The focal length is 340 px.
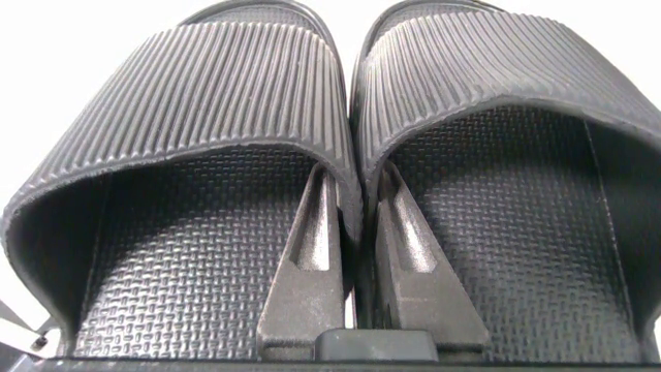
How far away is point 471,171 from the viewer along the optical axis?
0.404 ft

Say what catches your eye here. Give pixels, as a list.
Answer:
- black slippers [341, 155]

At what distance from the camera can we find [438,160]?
12.1 centimetres

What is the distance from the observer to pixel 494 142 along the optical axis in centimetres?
12.5
